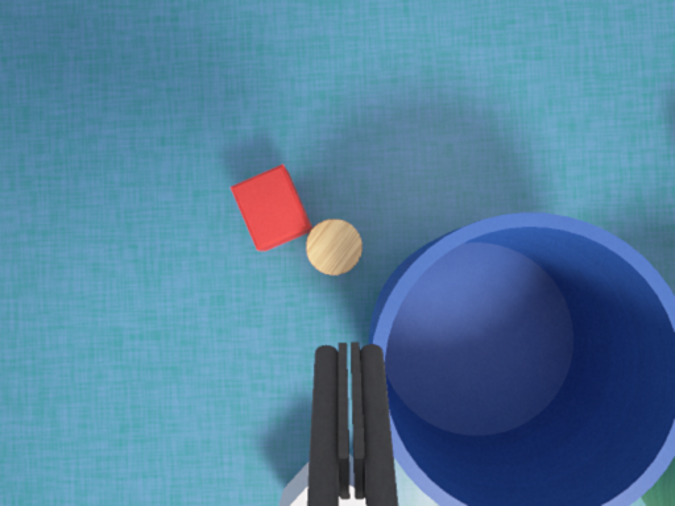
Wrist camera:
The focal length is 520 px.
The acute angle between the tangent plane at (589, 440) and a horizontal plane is 88 deg.
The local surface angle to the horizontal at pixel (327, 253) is 0 deg.
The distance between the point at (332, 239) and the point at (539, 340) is 11 centimeters.
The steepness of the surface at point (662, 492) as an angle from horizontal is 86 deg.
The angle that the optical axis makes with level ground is 88 deg.
